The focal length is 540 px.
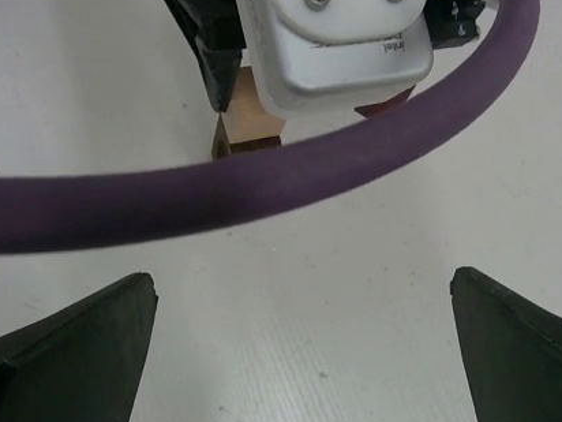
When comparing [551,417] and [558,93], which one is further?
[558,93]

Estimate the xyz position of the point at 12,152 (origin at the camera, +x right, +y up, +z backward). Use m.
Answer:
(-0.159, 0.035, -0.332)

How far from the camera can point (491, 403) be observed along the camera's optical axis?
0.112 m

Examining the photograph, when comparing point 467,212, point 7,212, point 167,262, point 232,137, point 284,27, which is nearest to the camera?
point 7,212

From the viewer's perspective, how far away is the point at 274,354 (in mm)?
324

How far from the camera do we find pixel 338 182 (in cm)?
6.5

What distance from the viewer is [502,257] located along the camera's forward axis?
1.248 feet

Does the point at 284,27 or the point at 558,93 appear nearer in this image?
the point at 284,27

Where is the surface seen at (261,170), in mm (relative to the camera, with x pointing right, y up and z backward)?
(-2, 5, -62)

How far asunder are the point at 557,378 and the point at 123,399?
0.096 m

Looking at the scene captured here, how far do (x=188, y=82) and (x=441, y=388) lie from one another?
262mm

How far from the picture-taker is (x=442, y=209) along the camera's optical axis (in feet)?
1.257

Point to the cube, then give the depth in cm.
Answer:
[248,129], 28.8 cm

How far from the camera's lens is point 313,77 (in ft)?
0.415

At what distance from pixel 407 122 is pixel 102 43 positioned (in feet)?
1.123

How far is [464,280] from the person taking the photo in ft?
0.446

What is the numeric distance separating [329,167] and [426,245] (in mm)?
322

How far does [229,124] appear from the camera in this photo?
29.1cm
